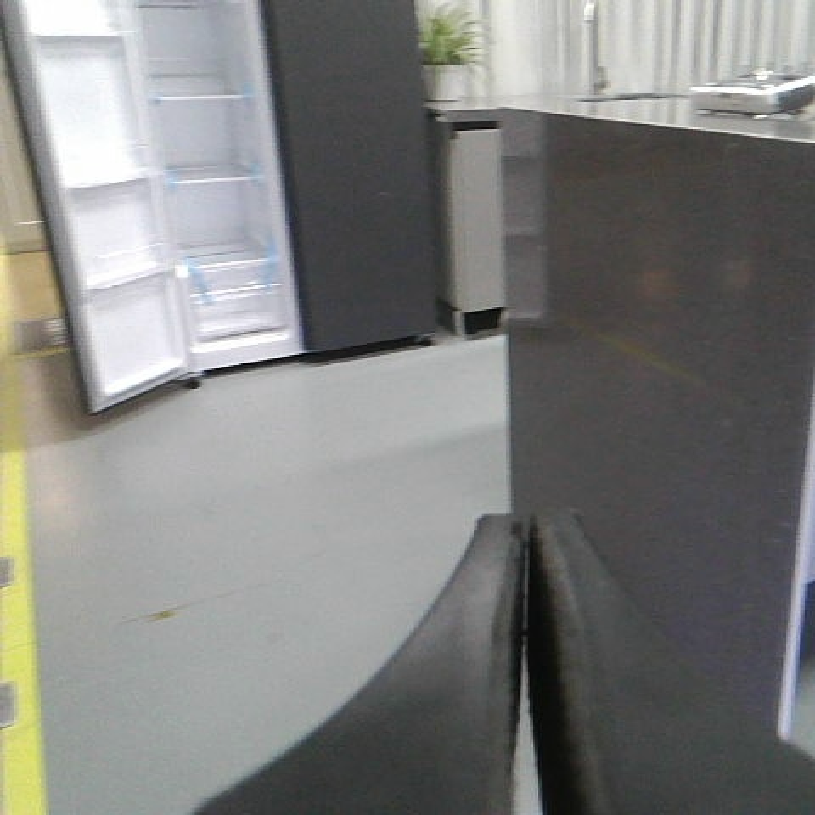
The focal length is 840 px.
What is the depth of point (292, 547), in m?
1.840
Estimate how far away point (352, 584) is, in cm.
170.8
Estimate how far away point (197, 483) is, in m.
2.114
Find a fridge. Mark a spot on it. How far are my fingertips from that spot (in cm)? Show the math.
Where the fingertips would meet: at (524, 580), depth: about 12.0 cm
Fridge: at (145, 94), depth: about 236.2 cm
Ahead = object depth - fingertip depth = 236.2 - 12.0 = 224.2 cm
Right of the fingertips: about -105.5 cm
Down from the fingertips: about -80.4 cm
Distance = sqrt(ahead^2 + right^2 + down^2) = sqrt(224.2^2 + (-105.5)^2 + (-80.4)^2) = 260.5 cm
